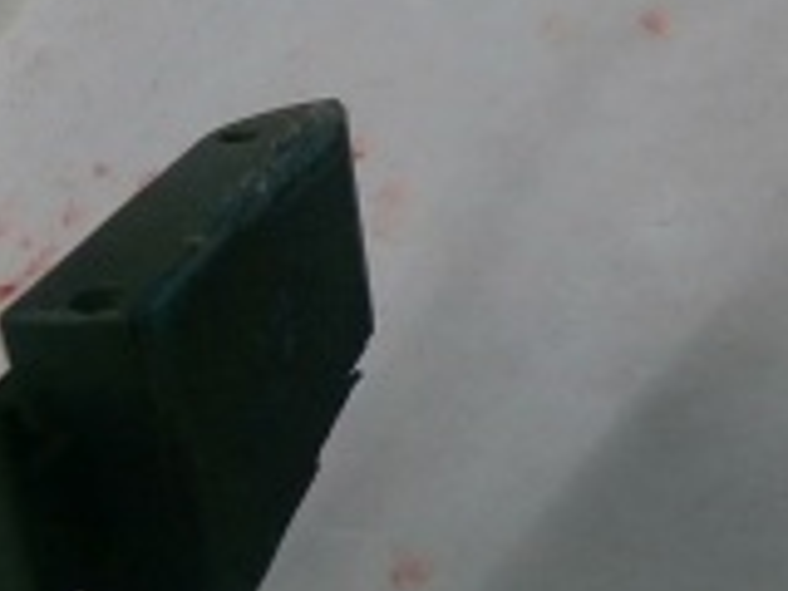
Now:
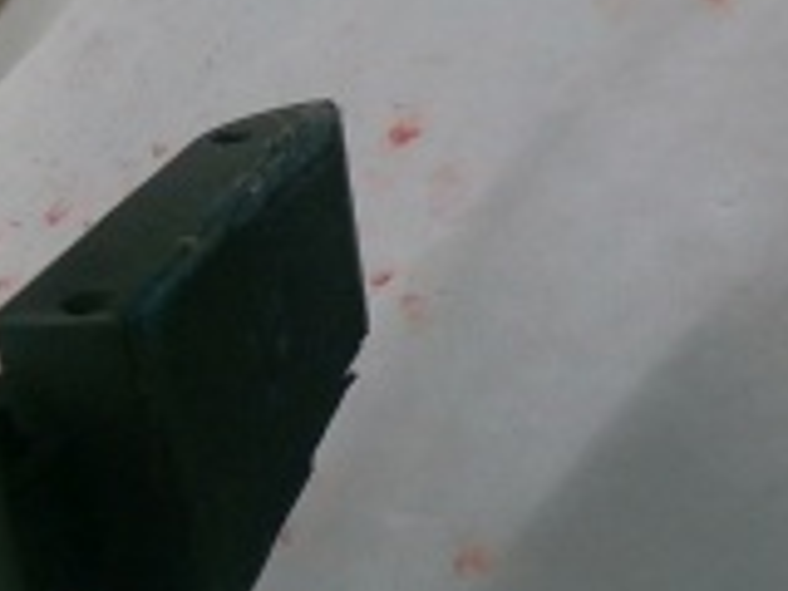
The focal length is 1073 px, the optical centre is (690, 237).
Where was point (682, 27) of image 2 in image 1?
[622, 54]
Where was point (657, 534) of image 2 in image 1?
[592, 544]
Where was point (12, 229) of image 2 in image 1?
out of view
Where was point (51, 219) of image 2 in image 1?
out of view
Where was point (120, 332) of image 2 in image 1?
on the gripper
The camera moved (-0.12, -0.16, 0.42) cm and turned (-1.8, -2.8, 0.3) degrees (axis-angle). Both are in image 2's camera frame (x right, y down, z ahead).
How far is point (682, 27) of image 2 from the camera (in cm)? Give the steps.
Same point in image 1: (622, 54)
Lens distortion: small
Without the rotation = (622, 54) rotated by (1.8, 2.8, -0.3) degrees = (673, 20)
Parallax in x = 673 − 682 = -9 px, too small to triangulate
Depth ≈ 13.8 cm
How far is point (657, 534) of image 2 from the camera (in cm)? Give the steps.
Same point in image 1: (592, 544)
Lens distortion: small
Without the rotation = (592, 544) rotated by (1.8, 2.8, -0.3) degrees = (647, 507)
Parallax in y = 507 − 534 = -27 px
Pixels from centre = 507 − 237 = 270 px
Depth = (focal length × move down − pixels from centre × move ahead) ÷ parallax = (1073 × (-0.16) − 270 × 0.42) ÷ (-27) = (-171.68 − 113.4) ÷ (-27) = -285.08 ÷ (-27) = 10.6 cm
